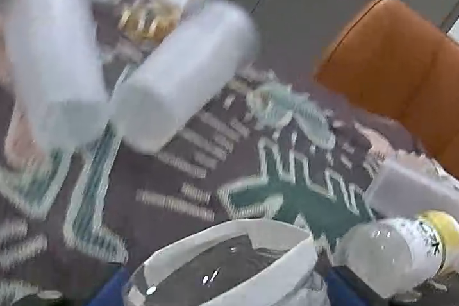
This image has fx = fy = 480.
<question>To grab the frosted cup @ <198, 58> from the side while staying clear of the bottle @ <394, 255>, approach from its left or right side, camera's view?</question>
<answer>Left.</answer>
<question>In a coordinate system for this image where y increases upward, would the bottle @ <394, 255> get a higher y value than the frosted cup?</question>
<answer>No.</answer>
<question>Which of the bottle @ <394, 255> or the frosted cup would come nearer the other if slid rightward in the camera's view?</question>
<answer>The frosted cup.</answer>
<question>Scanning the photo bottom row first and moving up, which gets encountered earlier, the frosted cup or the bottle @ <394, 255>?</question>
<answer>The bottle.</answer>
